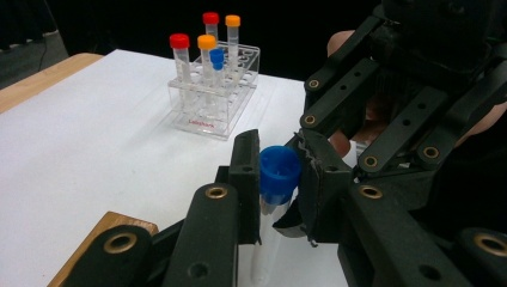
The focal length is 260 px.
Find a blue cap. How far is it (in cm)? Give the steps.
Location: (280, 164)
Edges: (280, 146), (280, 203)
Size in pixels = 203 - 146 = 57 px
Physical size ≈ 2.1 cm
Distance = focal length · physical size / size in pixels = 260 · 2.1 / 57 = 9.6 cm
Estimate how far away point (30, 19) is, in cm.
193.5
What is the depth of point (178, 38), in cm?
29.5
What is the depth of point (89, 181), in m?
0.29
